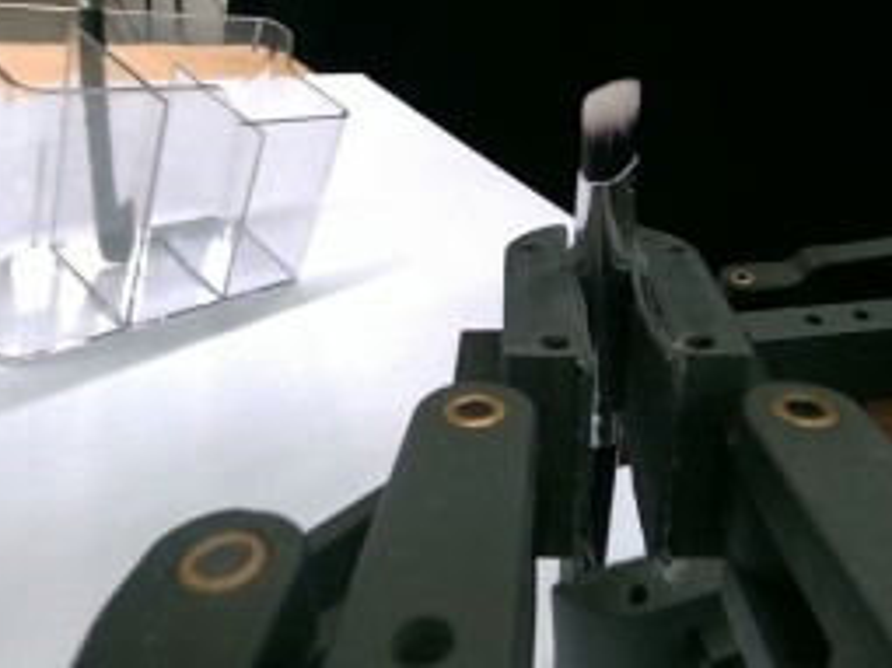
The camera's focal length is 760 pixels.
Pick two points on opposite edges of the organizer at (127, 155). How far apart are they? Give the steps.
Real size ≈ 11.7 cm
Edges: (130, 327), (139, 12)
Size in pixels = √((139 - 130)² + (327 - 12)²) = 315 px
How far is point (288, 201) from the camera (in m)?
0.308
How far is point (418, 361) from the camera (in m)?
0.329
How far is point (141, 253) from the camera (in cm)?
26.4
